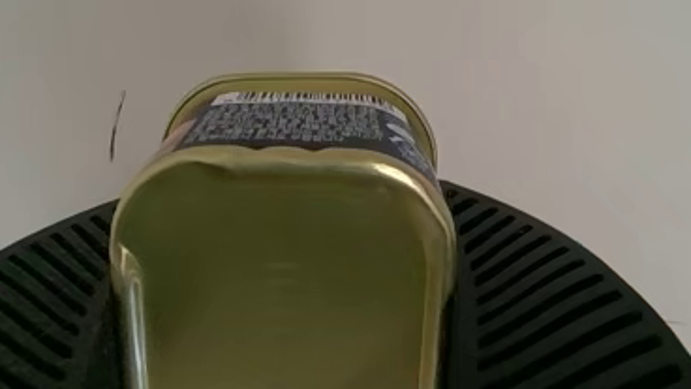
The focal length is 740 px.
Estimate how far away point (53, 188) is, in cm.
23.7
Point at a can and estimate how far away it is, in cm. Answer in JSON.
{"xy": [286, 230], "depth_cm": 10.0}
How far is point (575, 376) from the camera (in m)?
0.086
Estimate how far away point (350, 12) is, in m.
0.215
